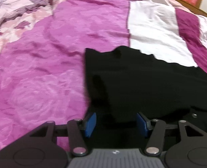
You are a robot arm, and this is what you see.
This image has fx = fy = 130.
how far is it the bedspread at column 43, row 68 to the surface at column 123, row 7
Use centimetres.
It comes to 67.8 cm.

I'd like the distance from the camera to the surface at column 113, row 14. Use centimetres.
That's 61.6 cm.

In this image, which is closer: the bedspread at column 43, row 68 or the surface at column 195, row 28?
The bedspread at column 43, row 68, by the look of it.

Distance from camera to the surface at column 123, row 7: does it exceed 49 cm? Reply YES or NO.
YES

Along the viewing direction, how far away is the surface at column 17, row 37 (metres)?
Close to 0.337 m.

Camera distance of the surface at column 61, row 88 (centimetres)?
It's 22.7 cm away.

